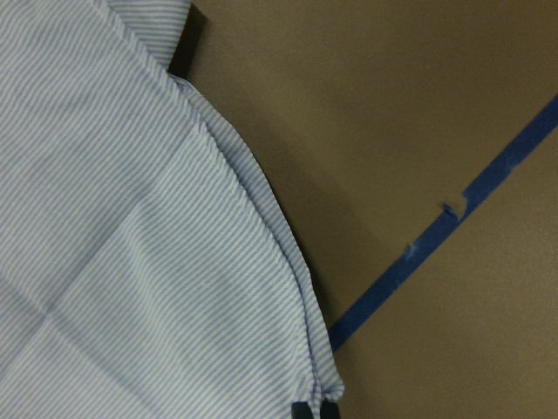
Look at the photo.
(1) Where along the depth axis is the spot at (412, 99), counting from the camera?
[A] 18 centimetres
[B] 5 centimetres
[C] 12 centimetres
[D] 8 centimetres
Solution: A
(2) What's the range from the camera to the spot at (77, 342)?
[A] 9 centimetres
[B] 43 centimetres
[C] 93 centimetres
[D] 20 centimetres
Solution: D
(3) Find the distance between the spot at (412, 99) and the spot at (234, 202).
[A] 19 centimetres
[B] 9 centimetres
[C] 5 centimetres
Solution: B
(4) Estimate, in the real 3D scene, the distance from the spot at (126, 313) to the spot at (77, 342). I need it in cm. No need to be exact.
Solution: 3 centimetres
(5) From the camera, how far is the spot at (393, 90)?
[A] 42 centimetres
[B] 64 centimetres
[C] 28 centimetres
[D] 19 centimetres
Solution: D
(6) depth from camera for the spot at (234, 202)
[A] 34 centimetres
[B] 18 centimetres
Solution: B
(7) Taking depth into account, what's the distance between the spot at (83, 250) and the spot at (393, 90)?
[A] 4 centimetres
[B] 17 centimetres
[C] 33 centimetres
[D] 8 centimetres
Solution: B
